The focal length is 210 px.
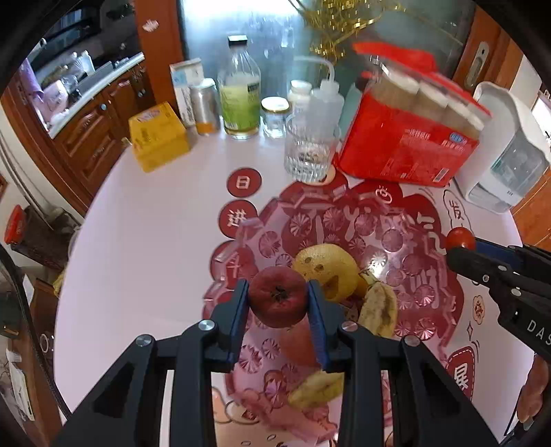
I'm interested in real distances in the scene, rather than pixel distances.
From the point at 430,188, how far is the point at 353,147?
222mm

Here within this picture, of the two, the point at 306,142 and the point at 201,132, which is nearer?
the point at 306,142

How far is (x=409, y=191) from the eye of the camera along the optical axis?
344 mm

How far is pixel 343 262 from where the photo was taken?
202 mm

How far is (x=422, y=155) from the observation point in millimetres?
273

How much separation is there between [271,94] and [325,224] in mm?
305

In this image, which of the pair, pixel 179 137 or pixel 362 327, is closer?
pixel 362 327

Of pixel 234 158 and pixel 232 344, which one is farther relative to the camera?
pixel 234 158

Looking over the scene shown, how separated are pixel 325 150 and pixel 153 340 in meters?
0.302

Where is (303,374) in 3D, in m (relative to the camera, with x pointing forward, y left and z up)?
(0.186, -0.031, -0.149)

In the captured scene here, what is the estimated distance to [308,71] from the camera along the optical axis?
0.318 metres

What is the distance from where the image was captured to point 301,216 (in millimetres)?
241

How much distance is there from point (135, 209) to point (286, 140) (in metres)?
0.268

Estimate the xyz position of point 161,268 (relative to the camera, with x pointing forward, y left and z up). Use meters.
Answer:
(0.254, 0.152, -0.048)

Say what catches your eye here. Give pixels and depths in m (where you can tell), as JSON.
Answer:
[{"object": "pink glass bowl", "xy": [250, 227]}, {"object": "dark red apple", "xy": [277, 299], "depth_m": 0.102}, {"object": "drinking glass", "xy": [305, 156]}, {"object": "yellow box", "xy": [157, 138], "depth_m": 0.315}, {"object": "green-labelled bottle", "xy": [239, 100], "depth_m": 0.300}, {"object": "banana", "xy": [379, 309], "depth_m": 0.158}]

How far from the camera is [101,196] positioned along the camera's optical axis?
12.09 inches

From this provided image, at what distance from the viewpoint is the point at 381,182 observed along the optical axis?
0.346m

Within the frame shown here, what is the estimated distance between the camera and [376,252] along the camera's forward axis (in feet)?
0.823
